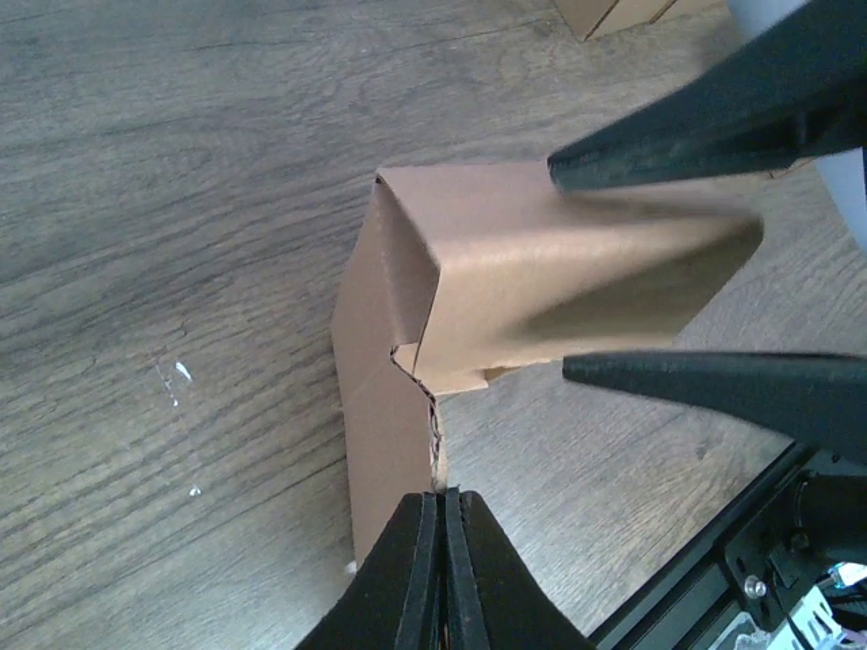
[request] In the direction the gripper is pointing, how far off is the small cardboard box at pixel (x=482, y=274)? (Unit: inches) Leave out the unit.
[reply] 1.4
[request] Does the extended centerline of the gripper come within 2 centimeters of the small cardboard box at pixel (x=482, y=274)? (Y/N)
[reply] N
